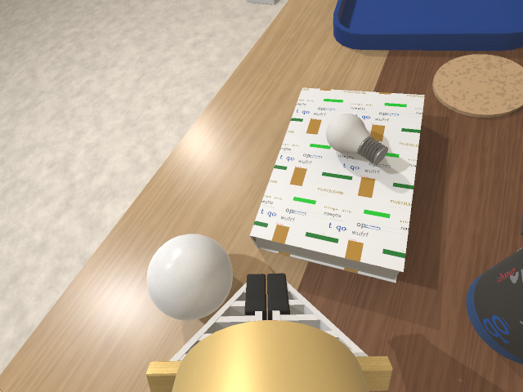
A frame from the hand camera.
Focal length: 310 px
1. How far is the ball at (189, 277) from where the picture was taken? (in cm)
It's about 21.3 cm away.
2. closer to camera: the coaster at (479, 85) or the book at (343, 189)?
The book is the nearer one.
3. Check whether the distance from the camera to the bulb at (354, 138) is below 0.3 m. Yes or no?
yes
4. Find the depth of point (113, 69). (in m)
1.661 m, roughly.
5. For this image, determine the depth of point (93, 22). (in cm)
I'd estimate 198.5 cm.
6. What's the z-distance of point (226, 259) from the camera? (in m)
0.236 m.
